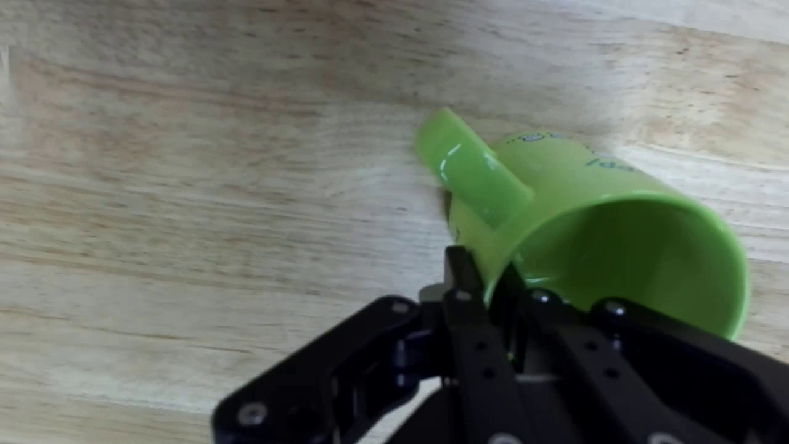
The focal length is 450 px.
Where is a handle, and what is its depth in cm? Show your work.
Pixel: (456, 153)
Edges: (450, 191), (491, 149)
Size in the image = √((491 - 450)² + (191 - 149)²) = 59 px
Real size ≈ 1.9 cm
Distance from the camera = focal length · real size / size in the image = 450 · 1.9 / 59 = 14.5 cm
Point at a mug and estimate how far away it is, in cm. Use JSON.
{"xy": [584, 242], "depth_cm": 21.5}
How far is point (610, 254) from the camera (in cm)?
20.0
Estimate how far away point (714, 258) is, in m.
0.146
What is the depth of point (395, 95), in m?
0.209
